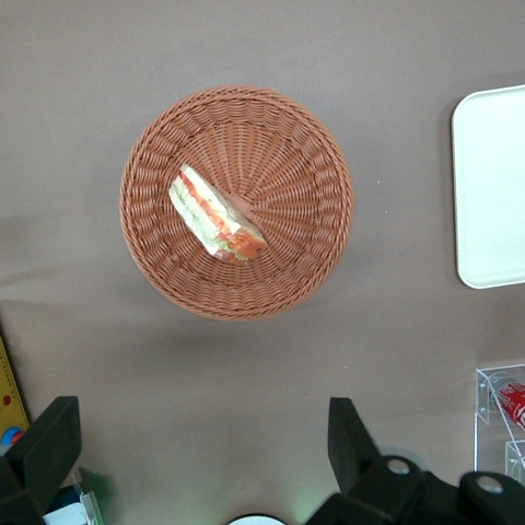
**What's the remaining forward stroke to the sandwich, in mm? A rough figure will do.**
337 millimetres

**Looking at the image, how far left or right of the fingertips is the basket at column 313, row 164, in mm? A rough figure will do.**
Right 111 millimetres

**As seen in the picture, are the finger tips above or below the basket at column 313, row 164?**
Below

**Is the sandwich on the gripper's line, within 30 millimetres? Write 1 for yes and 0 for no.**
0

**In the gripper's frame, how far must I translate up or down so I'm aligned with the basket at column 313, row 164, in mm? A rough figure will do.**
Up 120 millimetres

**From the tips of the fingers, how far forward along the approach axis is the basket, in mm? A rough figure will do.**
415 millimetres

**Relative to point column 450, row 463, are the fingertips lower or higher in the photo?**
Higher

